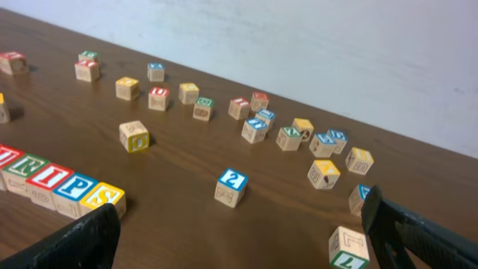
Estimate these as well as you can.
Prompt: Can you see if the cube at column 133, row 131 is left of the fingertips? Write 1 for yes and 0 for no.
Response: 1

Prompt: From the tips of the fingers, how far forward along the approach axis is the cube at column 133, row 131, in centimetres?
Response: 22.3 centimetres

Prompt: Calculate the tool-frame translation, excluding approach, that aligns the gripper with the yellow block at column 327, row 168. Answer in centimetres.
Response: right by 12.9 centimetres / down by 11.9 centimetres

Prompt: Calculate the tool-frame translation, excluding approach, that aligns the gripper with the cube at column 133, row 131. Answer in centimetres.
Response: left by 14.0 centimetres / down by 6.1 centimetres

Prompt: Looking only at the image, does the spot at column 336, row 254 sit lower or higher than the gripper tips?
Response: lower

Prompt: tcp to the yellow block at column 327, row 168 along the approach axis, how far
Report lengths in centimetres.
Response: 22.5 centimetres

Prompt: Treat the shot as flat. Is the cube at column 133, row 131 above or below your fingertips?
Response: above

